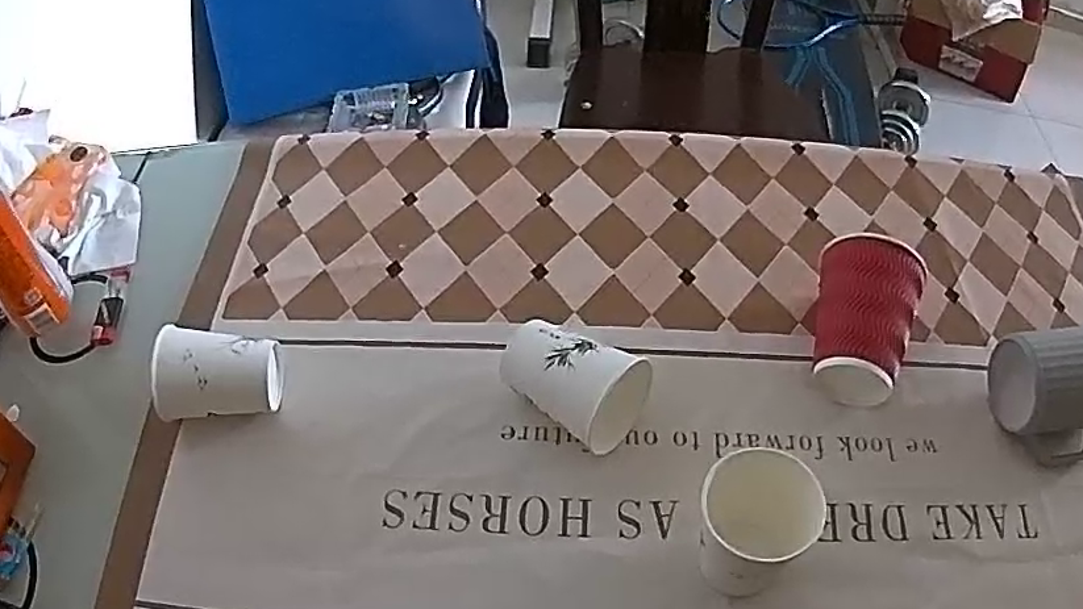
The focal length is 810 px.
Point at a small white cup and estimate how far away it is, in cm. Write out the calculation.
Position in the image: (212, 372)
Opposite edges: (217, 332), (217, 416)
Size in pixels = 416 - 332 = 84 px
Real size ≈ 6.3 cm
Distance = focal length · real size / size in pixels = 810 · 6.3 / 84 = 60.8 cm
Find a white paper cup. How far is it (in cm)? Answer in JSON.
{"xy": [757, 518], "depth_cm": 50.2}
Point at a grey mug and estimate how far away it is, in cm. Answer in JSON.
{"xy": [1059, 379], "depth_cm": 52.0}
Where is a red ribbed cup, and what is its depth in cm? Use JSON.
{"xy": [867, 318], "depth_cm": 56.3}
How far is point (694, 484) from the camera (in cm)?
57.5
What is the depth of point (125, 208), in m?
0.747
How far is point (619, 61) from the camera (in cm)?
138.5
